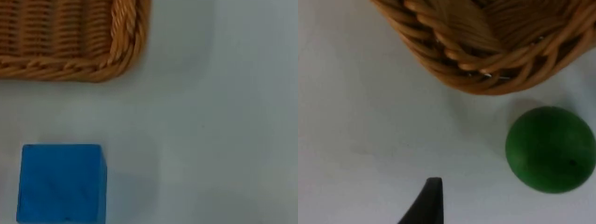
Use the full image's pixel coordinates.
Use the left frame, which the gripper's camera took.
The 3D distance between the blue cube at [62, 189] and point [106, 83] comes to 4.4 inches.
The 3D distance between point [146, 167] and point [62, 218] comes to 3.3 inches.
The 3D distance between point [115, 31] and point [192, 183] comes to 4.6 inches.
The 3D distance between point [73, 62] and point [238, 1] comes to 6.2 inches.
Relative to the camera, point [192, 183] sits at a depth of 15.6 inches.
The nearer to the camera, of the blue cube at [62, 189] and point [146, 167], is the blue cube at [62, 189].
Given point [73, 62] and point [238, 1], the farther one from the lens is point [238, 1].
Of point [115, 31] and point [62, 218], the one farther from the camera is point [115, 31].
